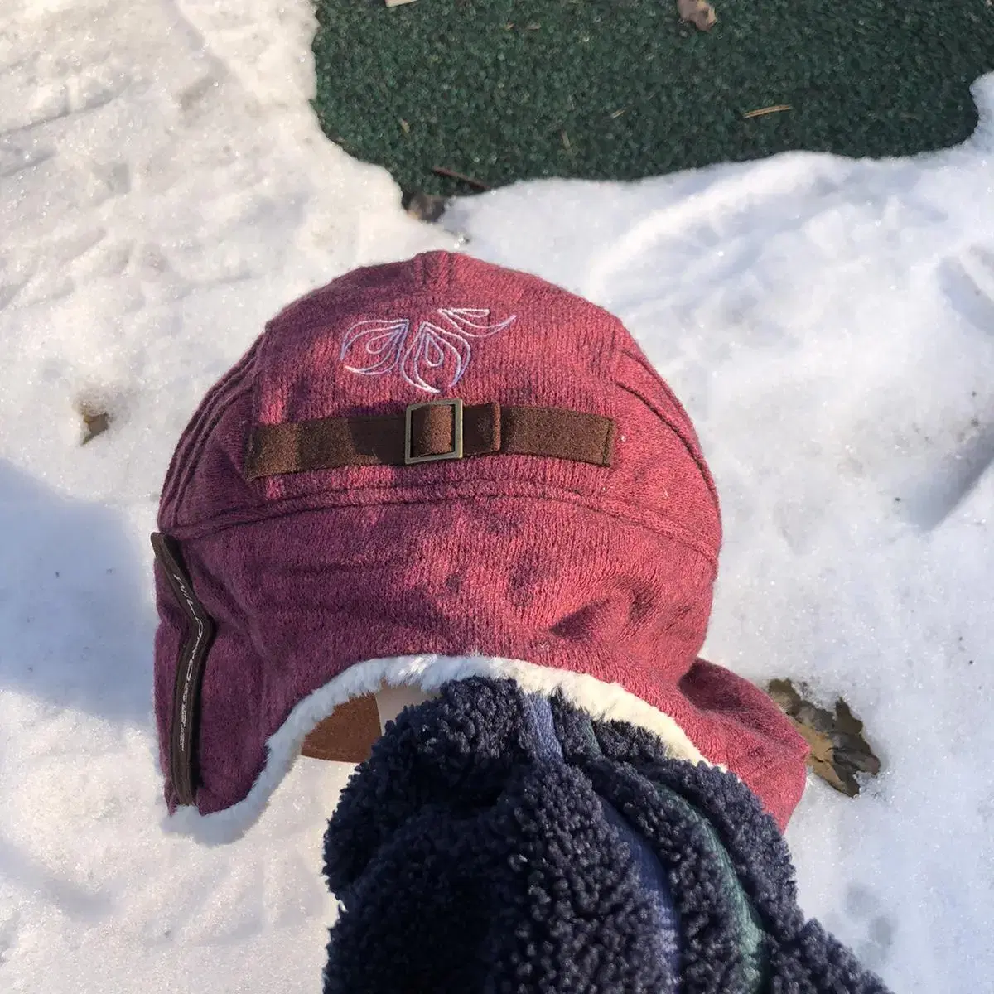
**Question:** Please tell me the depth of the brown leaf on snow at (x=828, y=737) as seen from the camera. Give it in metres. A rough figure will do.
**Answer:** 0.65m

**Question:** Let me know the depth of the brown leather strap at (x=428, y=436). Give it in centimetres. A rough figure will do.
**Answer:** 47cm

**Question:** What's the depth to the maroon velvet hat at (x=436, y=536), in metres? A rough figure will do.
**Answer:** 0.46m

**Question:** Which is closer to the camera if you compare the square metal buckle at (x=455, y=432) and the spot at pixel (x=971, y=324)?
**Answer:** The square metal buckle at (x=455, y=432)

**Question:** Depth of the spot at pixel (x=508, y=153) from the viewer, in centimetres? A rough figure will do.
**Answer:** 74cm

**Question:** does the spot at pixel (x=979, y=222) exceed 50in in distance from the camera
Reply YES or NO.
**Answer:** NO

